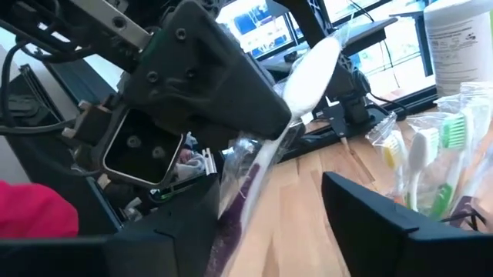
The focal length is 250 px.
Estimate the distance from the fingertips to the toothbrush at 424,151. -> 13.2 centimeters.
